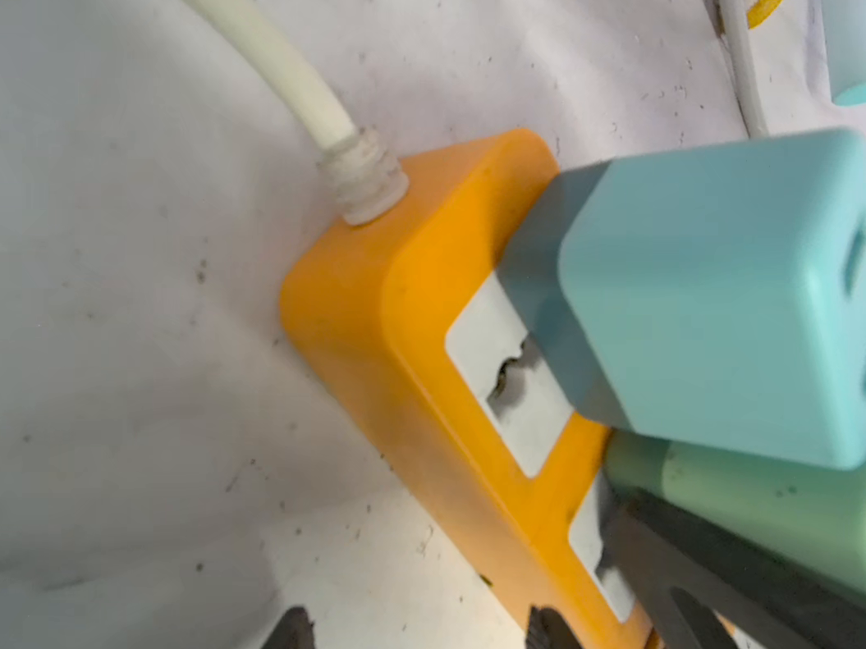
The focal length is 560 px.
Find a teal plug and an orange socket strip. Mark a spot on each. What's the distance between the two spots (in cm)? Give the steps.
Teal plug: at (691, 270), depth: about 6.9 cm
Orange socket strip: at (373, 298), depth: about 8.0 cm
Offset in the image plane: about 4.1 cm
Depth offset = 8.0 - 6.9 = 1.1 cm
Total distance = sqrt(offset in the image plane^2 + depth offset^2) = sqrt(4.1^2 + 1.1^2) = 4.2 cm
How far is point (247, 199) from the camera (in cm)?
9.6
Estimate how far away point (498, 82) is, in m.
0.134
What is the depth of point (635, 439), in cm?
11.2
